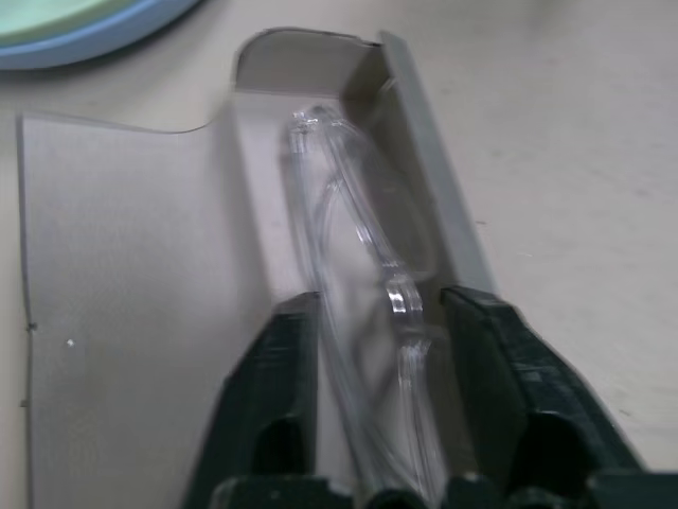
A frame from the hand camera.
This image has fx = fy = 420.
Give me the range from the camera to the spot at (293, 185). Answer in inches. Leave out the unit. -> 5.5
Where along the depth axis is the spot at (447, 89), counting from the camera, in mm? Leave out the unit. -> 156
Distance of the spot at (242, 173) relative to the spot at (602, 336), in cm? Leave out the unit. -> 13.1
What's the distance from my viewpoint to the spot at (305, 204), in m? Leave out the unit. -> 0.136
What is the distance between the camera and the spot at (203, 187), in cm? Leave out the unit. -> 13.7
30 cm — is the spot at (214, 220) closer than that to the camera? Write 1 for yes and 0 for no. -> 1
